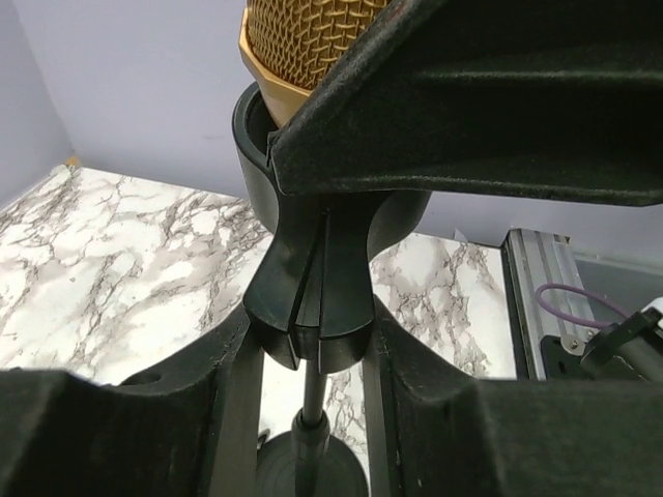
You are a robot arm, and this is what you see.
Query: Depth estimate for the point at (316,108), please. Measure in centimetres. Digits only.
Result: 7.8
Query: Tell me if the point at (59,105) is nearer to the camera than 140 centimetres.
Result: Yep
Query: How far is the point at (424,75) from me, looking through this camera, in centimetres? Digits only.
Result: 7.1
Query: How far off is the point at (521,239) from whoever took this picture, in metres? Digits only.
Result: 0.622
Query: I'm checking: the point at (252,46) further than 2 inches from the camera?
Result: Yep
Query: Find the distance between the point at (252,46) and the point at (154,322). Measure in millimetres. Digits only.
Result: 423
